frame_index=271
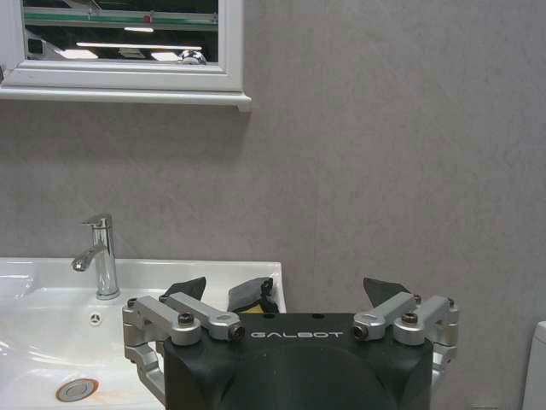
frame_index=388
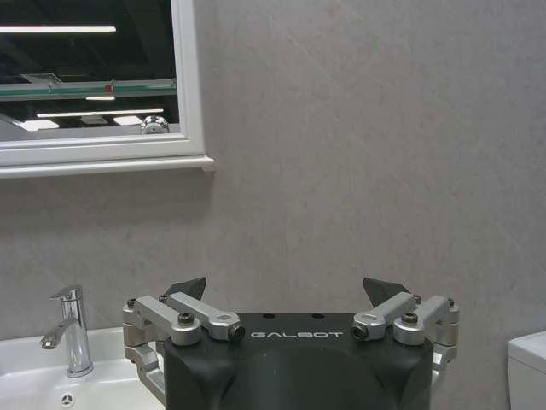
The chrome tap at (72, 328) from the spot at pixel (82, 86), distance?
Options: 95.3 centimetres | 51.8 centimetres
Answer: 51.8 centimetres
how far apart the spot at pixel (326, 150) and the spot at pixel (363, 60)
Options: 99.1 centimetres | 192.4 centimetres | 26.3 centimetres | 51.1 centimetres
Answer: 26.3 centimetres
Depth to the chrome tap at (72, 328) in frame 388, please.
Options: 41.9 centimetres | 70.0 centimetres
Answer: 70.0 centimetres
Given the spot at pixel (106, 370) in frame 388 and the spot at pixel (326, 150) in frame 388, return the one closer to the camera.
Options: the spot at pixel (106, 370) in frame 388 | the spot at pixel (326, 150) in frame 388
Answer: the spot at pixel (106, 370) in frame 388
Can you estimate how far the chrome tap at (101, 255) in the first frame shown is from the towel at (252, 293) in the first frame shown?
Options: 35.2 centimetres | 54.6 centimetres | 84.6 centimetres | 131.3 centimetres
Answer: 35.2 centimetres
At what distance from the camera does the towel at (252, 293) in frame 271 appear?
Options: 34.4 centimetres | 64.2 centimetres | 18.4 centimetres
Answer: 64.2 centimetres
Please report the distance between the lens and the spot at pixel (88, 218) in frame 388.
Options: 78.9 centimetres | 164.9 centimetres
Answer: 78.9 centimetres
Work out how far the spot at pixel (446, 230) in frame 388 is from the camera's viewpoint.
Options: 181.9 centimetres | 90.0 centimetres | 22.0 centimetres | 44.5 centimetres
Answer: 90.0 centimetres
